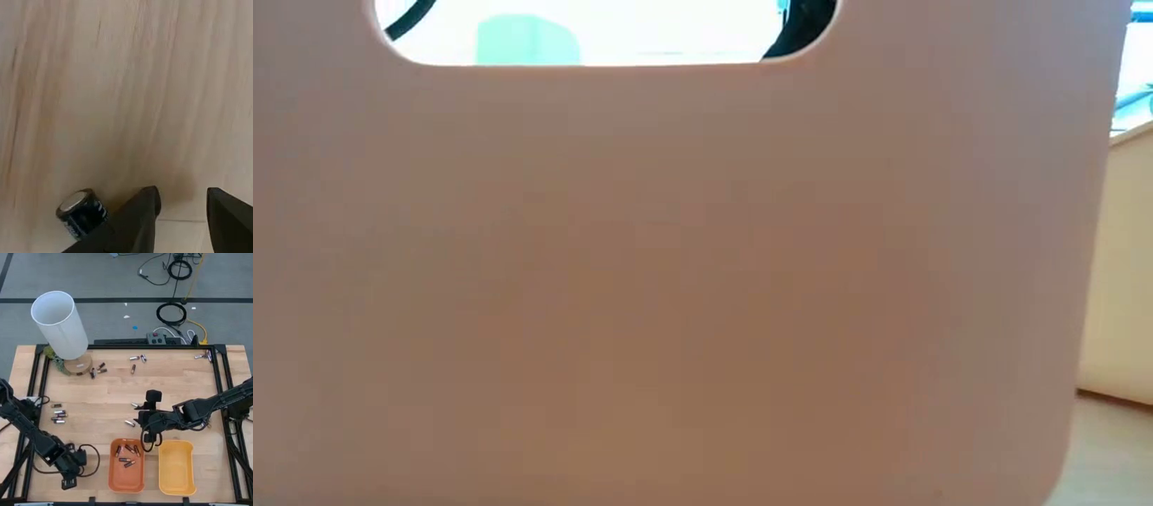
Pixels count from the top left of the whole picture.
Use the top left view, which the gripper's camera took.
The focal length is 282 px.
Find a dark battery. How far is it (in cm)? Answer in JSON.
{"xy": [80, 212], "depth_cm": 9.4}
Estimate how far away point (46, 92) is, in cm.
8.8
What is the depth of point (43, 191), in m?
0.095
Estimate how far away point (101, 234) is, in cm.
6.8
